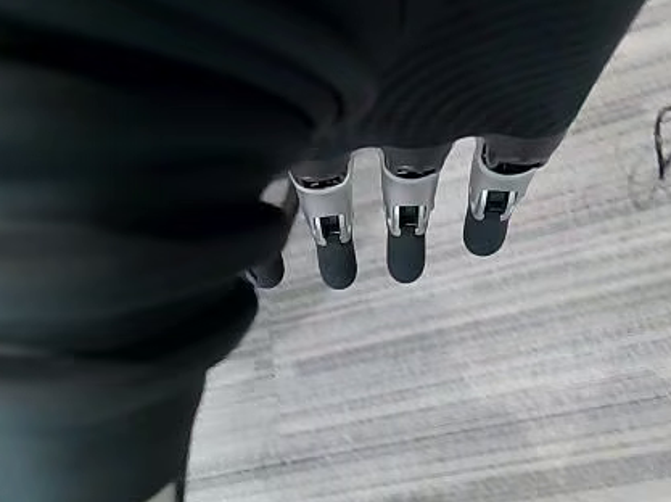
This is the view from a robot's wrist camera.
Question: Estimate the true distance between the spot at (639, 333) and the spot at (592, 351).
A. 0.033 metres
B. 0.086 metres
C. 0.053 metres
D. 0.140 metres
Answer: C

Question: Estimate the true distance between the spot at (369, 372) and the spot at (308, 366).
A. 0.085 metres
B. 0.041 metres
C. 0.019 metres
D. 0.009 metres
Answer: A

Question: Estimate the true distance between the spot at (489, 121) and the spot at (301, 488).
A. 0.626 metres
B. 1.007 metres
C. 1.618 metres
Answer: A

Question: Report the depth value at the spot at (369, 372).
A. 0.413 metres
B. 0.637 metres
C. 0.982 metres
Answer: B

